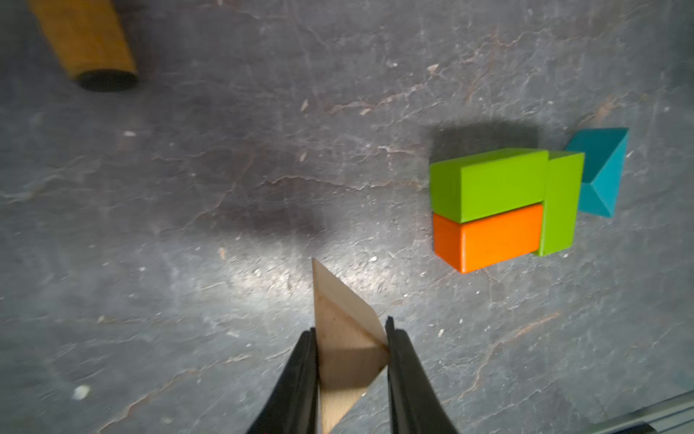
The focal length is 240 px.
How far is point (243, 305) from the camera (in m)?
0.143
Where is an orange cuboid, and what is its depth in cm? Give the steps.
Position in the image: (487, 236)
Edge pixels: (434, 245), (540, 234)
Size in pixels = sqrt((540 - 434)**2 + (245 - 234)**2) = 107 px
Physical size ~ 6.6 cm
Distance = focal length * physical size / size in pixels = 240 * 6.6 / 107 = 14.8 cm
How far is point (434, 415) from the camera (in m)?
0.059
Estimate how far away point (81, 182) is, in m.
0.109
